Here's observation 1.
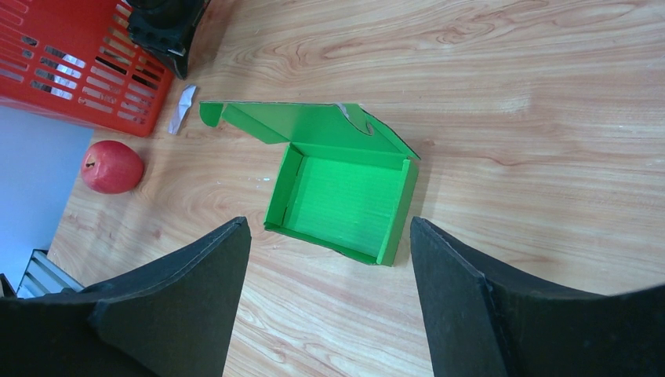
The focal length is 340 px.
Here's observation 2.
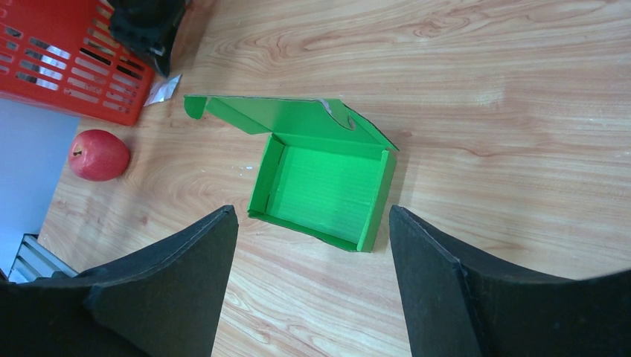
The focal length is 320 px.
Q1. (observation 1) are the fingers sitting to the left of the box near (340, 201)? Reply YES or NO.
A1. YES

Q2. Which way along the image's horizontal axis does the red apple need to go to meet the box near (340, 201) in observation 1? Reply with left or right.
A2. right

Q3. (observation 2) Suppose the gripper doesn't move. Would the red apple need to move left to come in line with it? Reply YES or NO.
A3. NO

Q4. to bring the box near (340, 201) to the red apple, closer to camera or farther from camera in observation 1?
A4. farther

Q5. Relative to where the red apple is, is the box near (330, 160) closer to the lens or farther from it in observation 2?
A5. closer

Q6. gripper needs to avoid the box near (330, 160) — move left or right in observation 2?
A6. left

